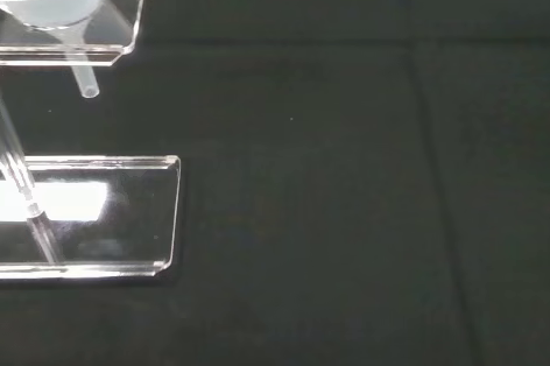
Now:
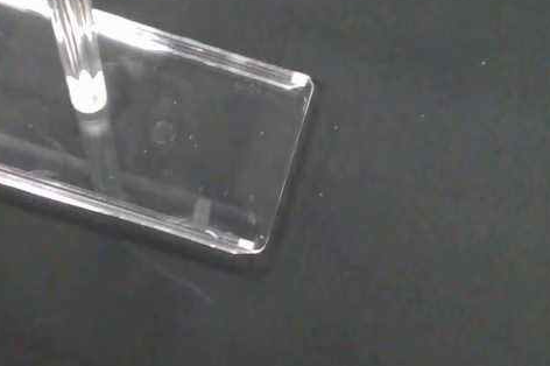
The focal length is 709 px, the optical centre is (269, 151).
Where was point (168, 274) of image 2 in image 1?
[111, 299]
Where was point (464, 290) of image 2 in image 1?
[310, 253]
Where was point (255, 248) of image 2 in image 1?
[164, 264]
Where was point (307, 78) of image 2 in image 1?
[175, 157]
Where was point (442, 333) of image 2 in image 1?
[301, 282]
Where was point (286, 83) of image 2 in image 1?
[163, 165]
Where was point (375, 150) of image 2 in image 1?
[233, 188]
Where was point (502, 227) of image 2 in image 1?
[326, 210]
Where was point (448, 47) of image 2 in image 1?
[265, 115]
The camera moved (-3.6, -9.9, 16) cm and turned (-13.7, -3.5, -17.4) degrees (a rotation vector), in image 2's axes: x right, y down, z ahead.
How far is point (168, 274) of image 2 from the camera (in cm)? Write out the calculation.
In image 1: (111, 299)
Lens distortion: small
Corrected for the turn = (111, 299) rotated by (13.7, 3.5, 17.4) degrees = (147, 83)
Parallax in y = 83 - 274 = -191 px
Pixels from centre = 83 - 151 = -68 px
Depth = (focal length * move down - pixels from centre * move ahead) / parallax = (709 * (-9.9) - (-68) * 16) / (-191) = (-7019.1 - (-1088)) / (-191) = -5931.1 / (-191) = 31.1 cm
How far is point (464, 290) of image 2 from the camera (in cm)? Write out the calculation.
In image 1: (310, 253)
Lens distortion: small
Corrected for the turn = (310, 253) rotated by (13.7, 3.5, 17.4) degrees = (346, 99)
Parallax in y = 99 - 290 = -191 px
Pixels from centre = 99 - 151 = -52 px
Depth = (focal length * move down - pixels from centre * move ahead) / parallax = (709 * (-9.9) - (-52) * 16) / (-191) = (-7019.1 - (-832)) / (-191) = -6187.1 / (-191) = 32.4 cm
